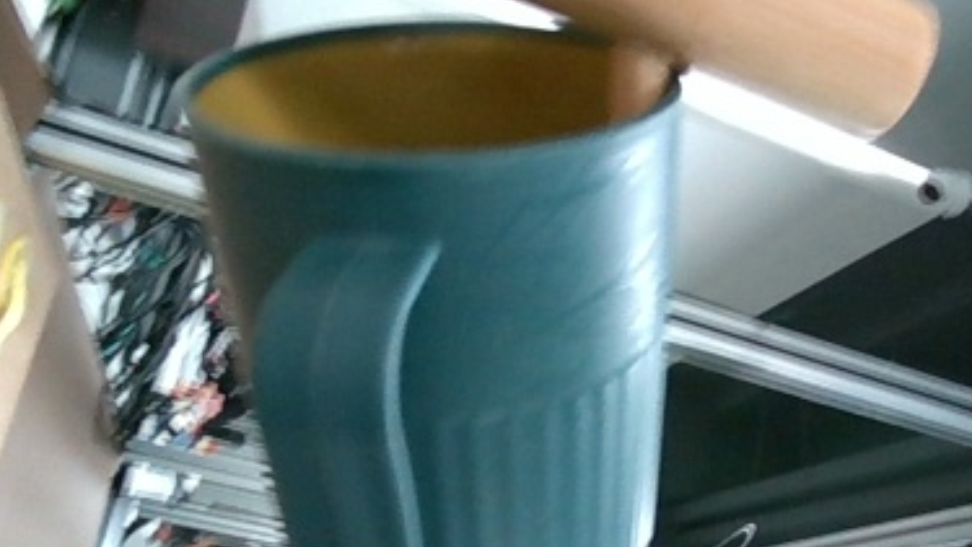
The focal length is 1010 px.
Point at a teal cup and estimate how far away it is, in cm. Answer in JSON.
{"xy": [436, 193], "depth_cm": 13.5}
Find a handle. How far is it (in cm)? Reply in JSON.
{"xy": [327, 346], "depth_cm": 13.1}
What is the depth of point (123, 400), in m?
1.545
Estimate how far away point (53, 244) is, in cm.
88.1
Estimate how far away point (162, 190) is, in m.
0.741
